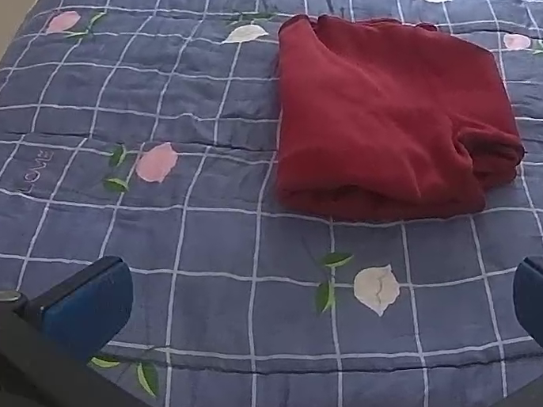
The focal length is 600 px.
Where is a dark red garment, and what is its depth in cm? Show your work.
Position in the image: (396, 119)
Edge pixels: (280, 116), (515, 121)
Apparent size = sqrt((515 - 280)**2 + (121 - 116)**2) = 235 px
Physical size ~ 24.0 cm
Depth = focal length * physical size / apparent size = 600 * 24.0 / 235 = 61.3 cm
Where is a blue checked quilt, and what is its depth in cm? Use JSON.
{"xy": [124, 126], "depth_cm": 59.0}
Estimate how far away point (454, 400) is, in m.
0.418
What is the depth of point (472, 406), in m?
0.415
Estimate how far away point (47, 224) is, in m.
0.493
